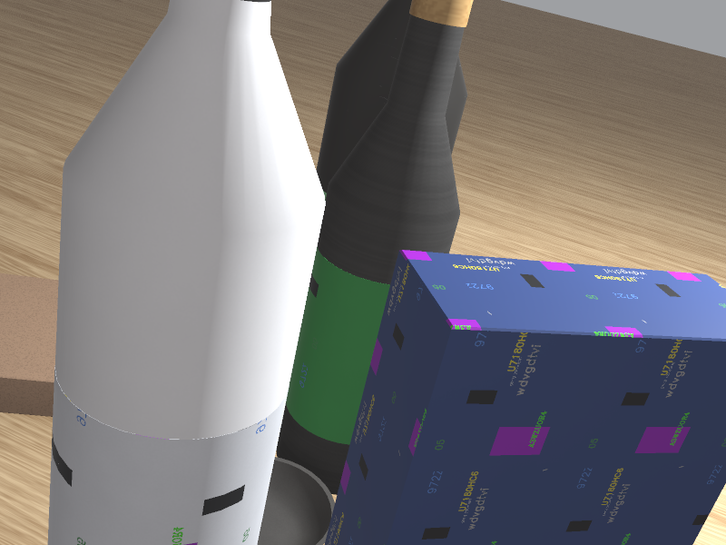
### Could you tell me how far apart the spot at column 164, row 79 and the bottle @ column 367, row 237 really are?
7.4 inches

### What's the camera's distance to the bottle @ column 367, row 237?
15.7 inches

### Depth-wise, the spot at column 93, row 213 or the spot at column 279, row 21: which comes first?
the spot at column 93, row 213

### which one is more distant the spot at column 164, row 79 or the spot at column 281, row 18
the spot at column 281, row 18

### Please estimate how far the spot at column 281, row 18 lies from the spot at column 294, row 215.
79.7 inches

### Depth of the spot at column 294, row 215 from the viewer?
9.5 inches

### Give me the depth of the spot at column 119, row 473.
10.3 inches

